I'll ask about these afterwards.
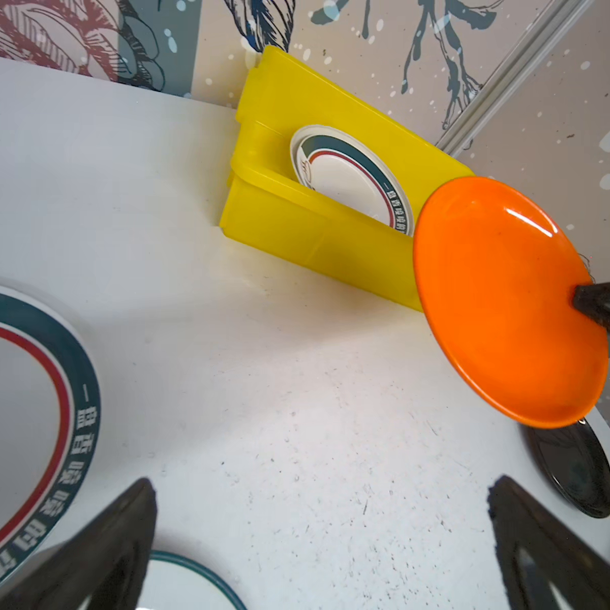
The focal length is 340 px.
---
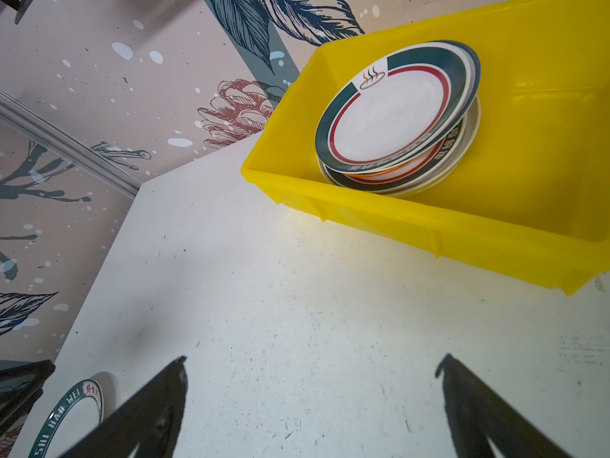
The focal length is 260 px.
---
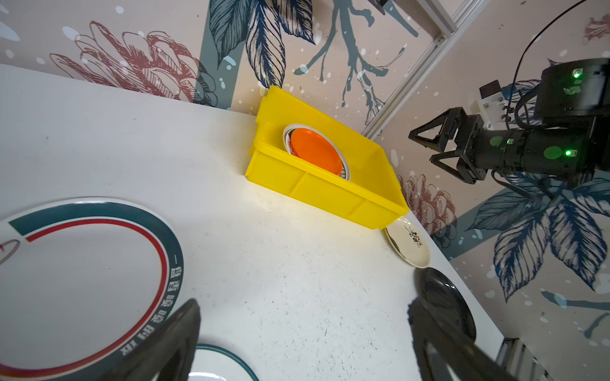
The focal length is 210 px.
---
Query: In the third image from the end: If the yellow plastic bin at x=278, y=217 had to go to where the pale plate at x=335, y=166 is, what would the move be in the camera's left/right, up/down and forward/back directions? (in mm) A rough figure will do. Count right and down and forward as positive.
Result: 62, -97, 140
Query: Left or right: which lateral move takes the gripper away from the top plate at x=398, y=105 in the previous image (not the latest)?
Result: left
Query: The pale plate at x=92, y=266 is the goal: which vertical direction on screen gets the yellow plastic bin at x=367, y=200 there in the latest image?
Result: down
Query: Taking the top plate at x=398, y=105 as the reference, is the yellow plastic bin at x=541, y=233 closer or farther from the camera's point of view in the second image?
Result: closer
